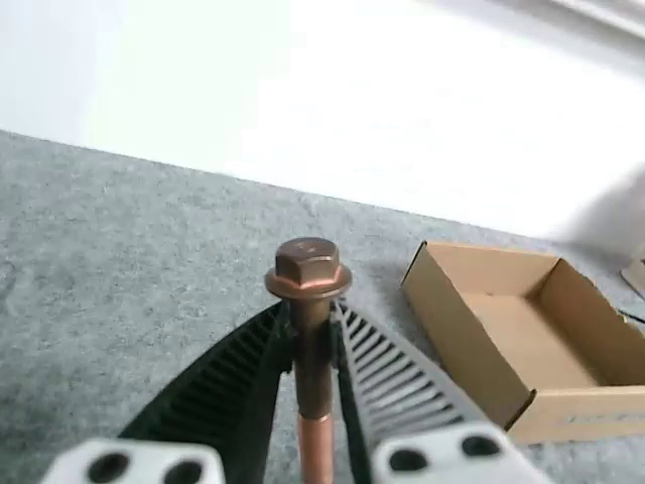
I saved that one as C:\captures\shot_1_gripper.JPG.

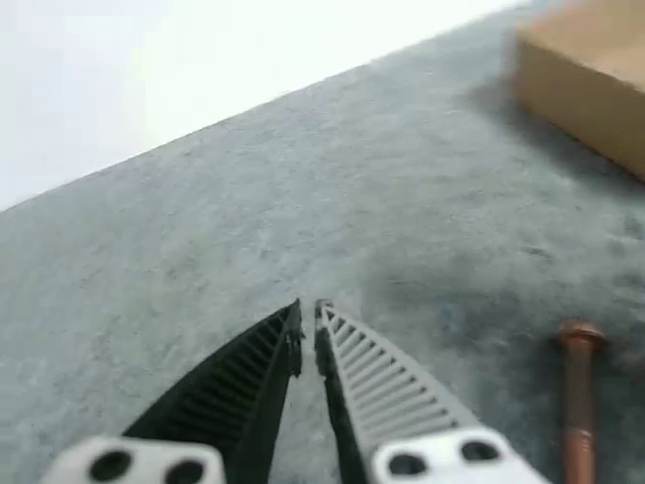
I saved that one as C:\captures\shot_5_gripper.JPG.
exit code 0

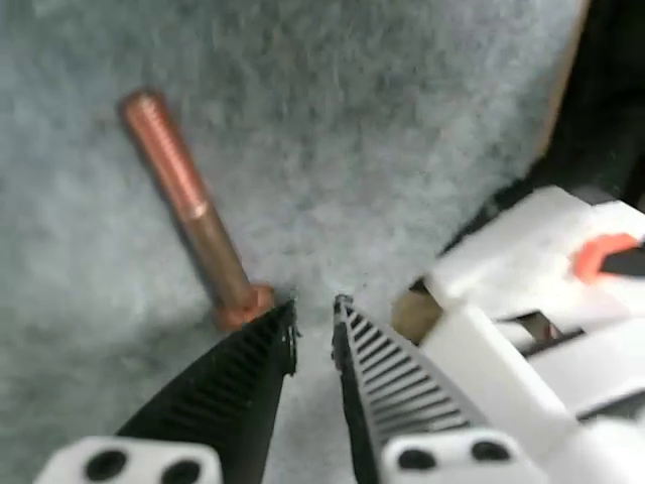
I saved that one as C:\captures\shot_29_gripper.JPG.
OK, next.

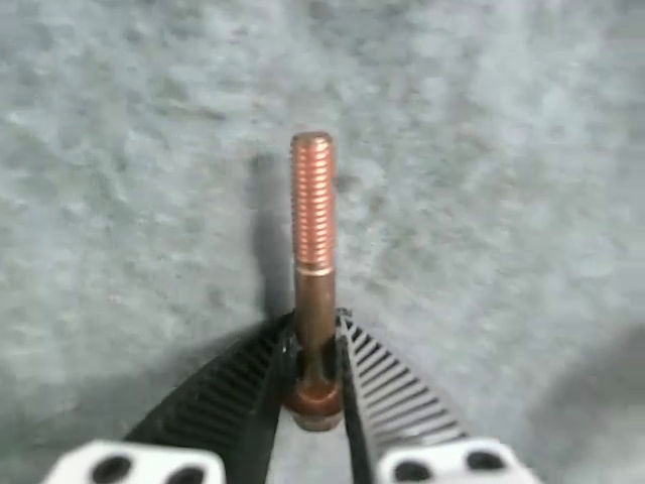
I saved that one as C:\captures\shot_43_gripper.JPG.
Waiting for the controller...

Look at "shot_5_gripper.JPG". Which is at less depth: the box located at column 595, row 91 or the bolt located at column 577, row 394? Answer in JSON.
{"result": "bolt"}
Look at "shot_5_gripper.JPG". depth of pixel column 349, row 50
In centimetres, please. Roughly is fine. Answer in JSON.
{"result_cm": 44}
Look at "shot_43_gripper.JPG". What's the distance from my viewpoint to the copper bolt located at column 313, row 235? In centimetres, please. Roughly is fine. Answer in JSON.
{"result_cm": 10}
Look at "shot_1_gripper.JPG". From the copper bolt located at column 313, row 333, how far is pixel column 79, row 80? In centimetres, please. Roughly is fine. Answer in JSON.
{"result_cm": 39}
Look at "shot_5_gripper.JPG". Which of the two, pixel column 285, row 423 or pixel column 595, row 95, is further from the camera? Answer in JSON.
{"result": "pixel column 595, row 95"}
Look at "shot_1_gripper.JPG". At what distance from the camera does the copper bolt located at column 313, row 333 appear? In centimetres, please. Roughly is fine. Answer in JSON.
{"result_cm": 12}
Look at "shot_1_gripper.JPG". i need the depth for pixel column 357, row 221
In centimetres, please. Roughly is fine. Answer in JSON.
{"result_cm": 48}
